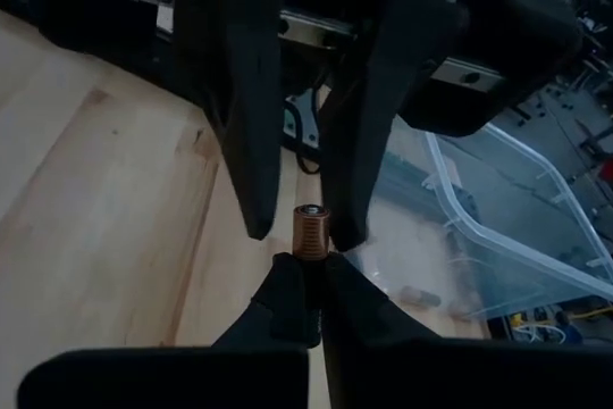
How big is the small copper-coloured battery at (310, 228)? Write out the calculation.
Actual size ≈ 1.5 cm
Endpoints: (310, 205), (310, 260)
Size in pixels = 260 - 205 = 55 px
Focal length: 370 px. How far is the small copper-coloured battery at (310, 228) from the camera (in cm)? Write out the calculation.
Distance from the camera = focal length · actual size / size in pixels = 370 · 1.5 / 55 = 10.1 cm
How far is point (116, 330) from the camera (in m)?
0.250
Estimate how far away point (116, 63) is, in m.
0.377
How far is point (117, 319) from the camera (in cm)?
25.4
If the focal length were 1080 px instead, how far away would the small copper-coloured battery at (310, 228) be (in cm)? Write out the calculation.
Distance from the camera = focal length · actual size / size in pixels = 1080 · 1.5 / 55 = 29.5 cm
